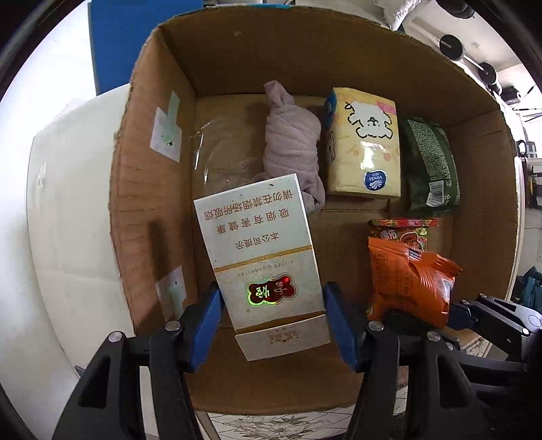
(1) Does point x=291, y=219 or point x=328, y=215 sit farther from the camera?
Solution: point x=328, y=215
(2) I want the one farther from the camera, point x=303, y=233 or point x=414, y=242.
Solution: point x=414, y=242
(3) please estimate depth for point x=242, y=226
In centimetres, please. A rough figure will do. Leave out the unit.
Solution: 10
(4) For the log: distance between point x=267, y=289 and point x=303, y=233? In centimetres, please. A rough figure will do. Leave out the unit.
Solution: 4
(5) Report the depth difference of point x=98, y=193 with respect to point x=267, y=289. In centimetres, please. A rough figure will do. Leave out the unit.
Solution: 7
